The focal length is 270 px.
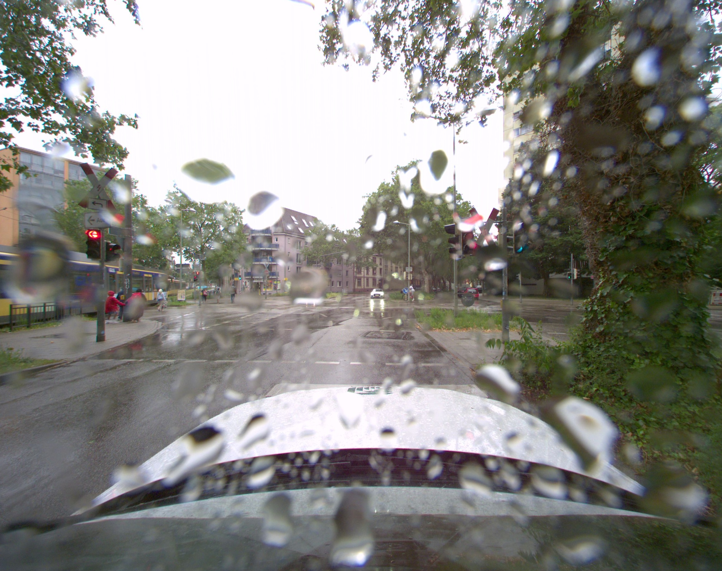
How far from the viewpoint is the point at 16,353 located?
572 cm

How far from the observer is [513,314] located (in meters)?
9.47

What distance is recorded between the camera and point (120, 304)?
11924mm

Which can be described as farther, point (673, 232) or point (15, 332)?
point (673, 232)

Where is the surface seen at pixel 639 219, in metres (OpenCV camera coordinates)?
(24.14, -5.58, 23.86)

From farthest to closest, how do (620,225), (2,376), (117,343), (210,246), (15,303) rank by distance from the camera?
(210,246), (620,225), (15,303), (117,343), (2,376)

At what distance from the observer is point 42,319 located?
38.4ft

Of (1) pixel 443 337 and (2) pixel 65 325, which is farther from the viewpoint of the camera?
(2) pixel 65 325

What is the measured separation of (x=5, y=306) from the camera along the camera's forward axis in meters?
10.3

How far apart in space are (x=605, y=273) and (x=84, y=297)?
1858 inches

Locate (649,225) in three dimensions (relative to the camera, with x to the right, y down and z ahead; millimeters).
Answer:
(24608, -4959, 23450)

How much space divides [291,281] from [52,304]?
42.6 metres

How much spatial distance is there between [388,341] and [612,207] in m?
25.7

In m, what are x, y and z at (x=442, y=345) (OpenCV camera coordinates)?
(1.98, 1.56, 6.98)

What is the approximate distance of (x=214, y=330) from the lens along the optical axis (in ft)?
31.2

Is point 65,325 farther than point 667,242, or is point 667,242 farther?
point 667,242

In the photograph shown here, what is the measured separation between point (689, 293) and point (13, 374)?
35782mm

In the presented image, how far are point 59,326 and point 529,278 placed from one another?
1739cm

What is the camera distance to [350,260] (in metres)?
64.0

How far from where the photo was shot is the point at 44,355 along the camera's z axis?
610cm

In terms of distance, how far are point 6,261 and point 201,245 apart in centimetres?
2889

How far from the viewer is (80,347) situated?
7.07 m

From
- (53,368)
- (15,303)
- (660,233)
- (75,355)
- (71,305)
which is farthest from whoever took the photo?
(660,233)
